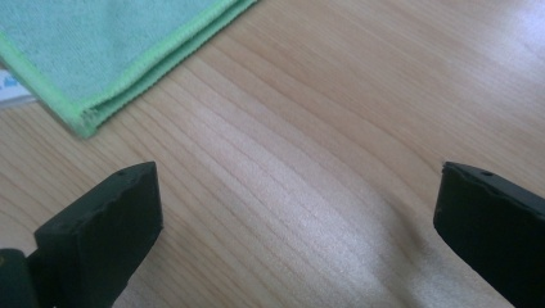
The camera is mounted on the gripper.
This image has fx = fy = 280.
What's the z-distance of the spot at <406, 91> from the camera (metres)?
approximately 0.135 m
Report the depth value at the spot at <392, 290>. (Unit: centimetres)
approximately 9.8 cm
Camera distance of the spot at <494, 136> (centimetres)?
approximately 12.5 cm
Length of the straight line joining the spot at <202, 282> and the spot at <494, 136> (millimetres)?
approximately 138 mm
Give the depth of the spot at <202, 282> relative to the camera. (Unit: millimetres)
approximately 99 mm
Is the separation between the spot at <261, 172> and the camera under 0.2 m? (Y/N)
Y
